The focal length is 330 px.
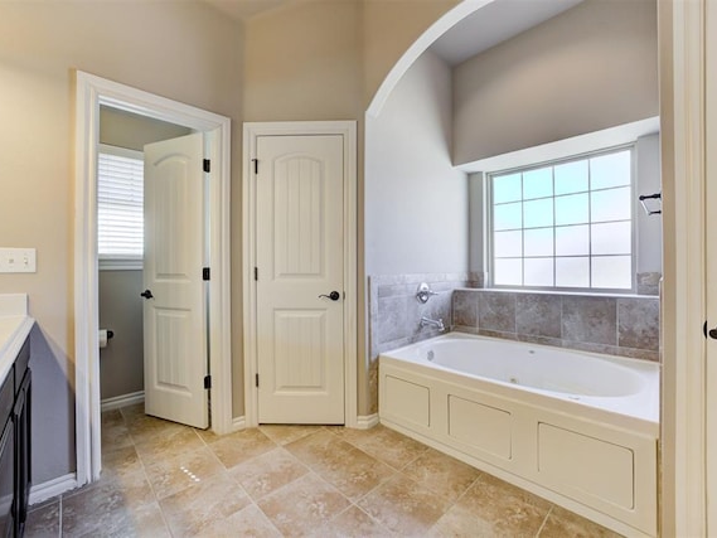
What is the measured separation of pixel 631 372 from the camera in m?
2.03

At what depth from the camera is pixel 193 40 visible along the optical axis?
6.64 feet

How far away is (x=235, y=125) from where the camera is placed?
2.18 metres

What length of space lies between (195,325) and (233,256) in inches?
20.7

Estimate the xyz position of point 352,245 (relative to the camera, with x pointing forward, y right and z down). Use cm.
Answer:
(223, -4, -16)

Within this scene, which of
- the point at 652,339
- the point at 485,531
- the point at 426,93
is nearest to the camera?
the point at 485,531

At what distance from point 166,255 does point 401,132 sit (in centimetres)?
194

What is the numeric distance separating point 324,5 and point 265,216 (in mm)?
1456

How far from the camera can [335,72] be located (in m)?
2.23

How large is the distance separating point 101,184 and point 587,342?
3.81 meters

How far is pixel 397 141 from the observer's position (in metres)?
2.53

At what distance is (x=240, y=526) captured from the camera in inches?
54.9

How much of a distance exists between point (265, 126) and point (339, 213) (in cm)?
76

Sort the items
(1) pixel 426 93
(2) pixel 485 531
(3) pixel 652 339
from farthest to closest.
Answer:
1. (1) pixel 426 93
2. (3) pixel 652 339
3. (2) pixel 485 531

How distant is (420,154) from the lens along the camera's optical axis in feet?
9.02

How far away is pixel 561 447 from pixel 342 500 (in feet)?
3.42

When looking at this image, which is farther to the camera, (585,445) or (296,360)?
(296,360)

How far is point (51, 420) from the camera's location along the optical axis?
1.57 m

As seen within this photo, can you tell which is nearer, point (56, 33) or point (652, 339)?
point (56, 33)

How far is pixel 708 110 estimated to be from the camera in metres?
1.02

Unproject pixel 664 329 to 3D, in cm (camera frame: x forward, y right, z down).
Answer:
(113, 104, 20)

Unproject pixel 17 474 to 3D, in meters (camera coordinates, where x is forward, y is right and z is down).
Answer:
(1.08, -1.11, 0.67)

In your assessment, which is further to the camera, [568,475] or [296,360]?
[296,360]
